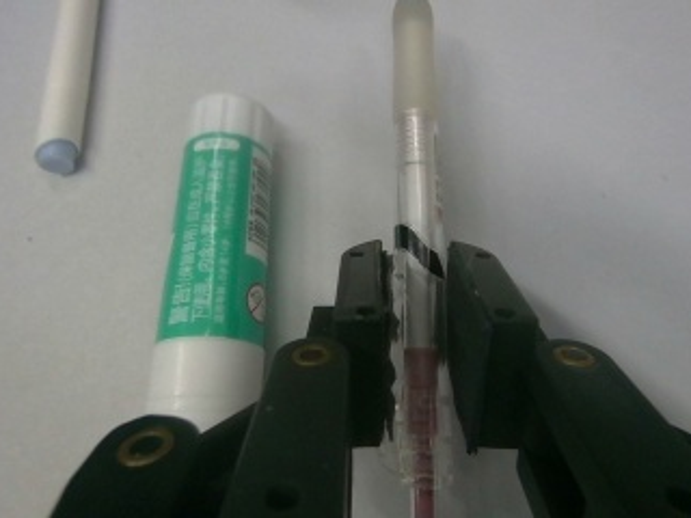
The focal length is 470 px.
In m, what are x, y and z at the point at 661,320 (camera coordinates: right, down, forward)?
(0.080, 0.016, 0.115)

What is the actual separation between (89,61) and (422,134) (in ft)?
0.468

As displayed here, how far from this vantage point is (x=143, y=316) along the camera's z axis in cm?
13.7

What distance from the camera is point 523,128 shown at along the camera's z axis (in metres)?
0.143

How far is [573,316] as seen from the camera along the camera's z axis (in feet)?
0.389

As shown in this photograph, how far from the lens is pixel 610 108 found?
14.1cm

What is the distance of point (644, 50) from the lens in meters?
0.148

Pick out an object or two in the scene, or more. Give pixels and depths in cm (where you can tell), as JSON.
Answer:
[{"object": "glue stick", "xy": [214, 238], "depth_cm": 11.5}, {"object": "clear pen", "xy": [415, 162]}]

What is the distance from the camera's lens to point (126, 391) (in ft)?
0.422

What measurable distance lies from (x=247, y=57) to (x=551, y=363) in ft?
0.503

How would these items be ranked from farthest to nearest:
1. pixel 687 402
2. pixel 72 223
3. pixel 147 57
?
1. pixel 147 57
2. pixel 72 223
3. pixel 687 402

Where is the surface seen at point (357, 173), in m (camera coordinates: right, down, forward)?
(0.004, -0.026, 0.146)

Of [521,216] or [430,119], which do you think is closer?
[430,119]

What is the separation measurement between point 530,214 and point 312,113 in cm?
7.8

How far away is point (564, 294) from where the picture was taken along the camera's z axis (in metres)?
0.121

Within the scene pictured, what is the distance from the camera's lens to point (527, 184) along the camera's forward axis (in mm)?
135

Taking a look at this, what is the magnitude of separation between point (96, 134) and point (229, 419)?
139 millimetres

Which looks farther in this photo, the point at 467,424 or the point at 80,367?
the point at 80,367
